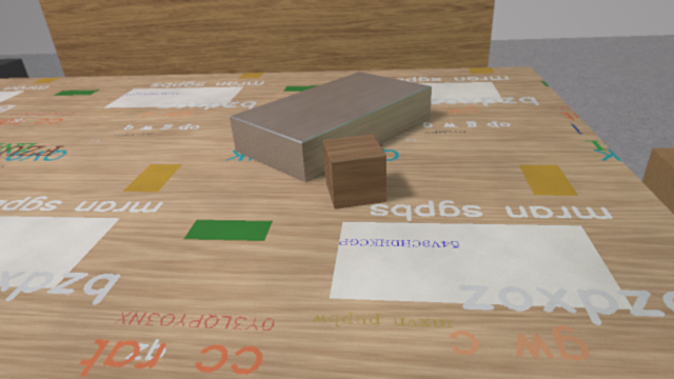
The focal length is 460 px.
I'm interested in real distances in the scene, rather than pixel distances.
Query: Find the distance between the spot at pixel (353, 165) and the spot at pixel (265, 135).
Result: approx. 8.7 cm
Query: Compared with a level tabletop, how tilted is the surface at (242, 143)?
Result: approx. 90 degrees
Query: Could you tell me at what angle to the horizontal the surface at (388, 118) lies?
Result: approx. 90 degrees
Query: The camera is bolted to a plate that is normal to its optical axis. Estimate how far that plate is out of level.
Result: approx. 61 degrees
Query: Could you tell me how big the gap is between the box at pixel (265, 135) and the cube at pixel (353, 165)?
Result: approx. 1.3 cm
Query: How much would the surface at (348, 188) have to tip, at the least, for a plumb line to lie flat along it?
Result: approx. 0 degrees
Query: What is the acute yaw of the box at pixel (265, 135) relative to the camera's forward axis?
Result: approx. 46 degrees
